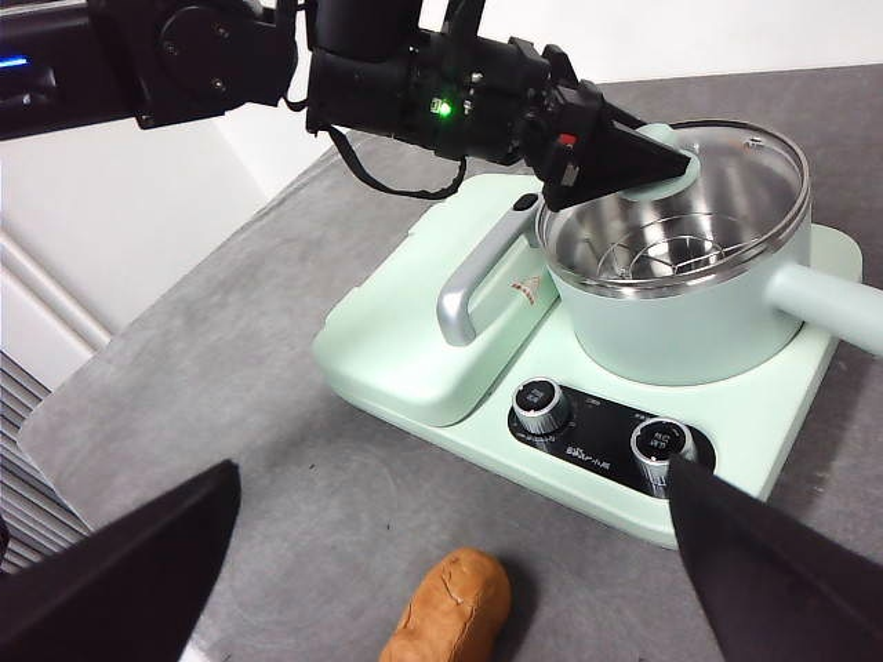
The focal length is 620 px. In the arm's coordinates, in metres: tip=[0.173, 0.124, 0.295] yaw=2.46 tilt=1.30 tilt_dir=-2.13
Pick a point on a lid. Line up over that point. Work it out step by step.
Lid: pixel (667, 237)
Going straight down, the gripper lands: below the picture
Error right in the picture ≈ 0.084 m
Error up in the picture ≈ 0.274 m
Picture right, in the arm's axes = (cos(yaw), sin(yaw)) = (cos(2.46), sin(2.46)) = (-0.777, 0.630)
Picture up, in the arm's axes = (-sin(yaw), cos(yaw)) = (-0.630, -0.777)
Move = error right · picture right + error up · picture up = 0.084 · (-0.777, 0.630) + 0.274 · (-0.630, -0.777) = (-0.238, -0.160) m
New position = tip + move = (0.173, 0.124) + (-0.238, -0.160) = (-0.065, -0.036) m
Length of the move = √((-0.238)² + (-0.160)²) = 0.287 m
Lined up before the move (within 0.02 m)? 0.287 ≥ 0.02, so no
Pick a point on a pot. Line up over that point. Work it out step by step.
Pot: pixel (685, 282)
Going straight down, the gripper lands: below the picture
Error right in the picture ≈ 0.078 m
Error up in the picture ≈ 0.198 m
Picture right, in the arm's axes = (cos(yaw), sin(yaw)) = (cos(2.46), sin(2.46)) = (-0.777, 0.630)
Picture up, in the arm's axes = (-sin(yaw), cos(yaw)) = (-0.630, -0.777)
Move = error right · picture right + error up · picture up = 0.078 · (-0.777, 0.630) + 0.198 · (-0.630, -0.777) = (-0.185, -0.105) m
New position = tip + move = (0.173, 0.124) + (-0.185, -0.105) = (-0.012, 0.019) m
Length of the move = √((-0.185)² + (-0.105)²) = 0.213 m
Lined up before the move (within 0.02 m)? 0.213 ≥ 0.02, so no
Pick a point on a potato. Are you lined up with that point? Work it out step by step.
Potato: pixel (455, 614)
Going straight down, the gripper lands: below the picture
Error right in the picture ≈ -0.097 m
Error up in the picture ≈ 0.098 m
Picture right, in the arm's axes = (cos(yaw), sin(yaw)) = (cos(2.46), sin(2.46)) = (-0.777, 0.630)
Picture up, in the arm's axes = (-sin(yaw), cos(yaw)) = (-0.630, -0.777)
Move = error right · picture right + error up · picture up = -0.097 · (-0.777, 0.630) + 0.098 · (-0.630, -0.777) = (0.014, -0.137) m
New position = tip + move = (0.173, 0.124) + (0.014, -0.137) = (0.187, -0.013) m
Length of the move = √(0.014² + (-0.137)²) = 0.138 m
Lined up (within 0.02 m)? 0.138 ≥ 0.02, so no
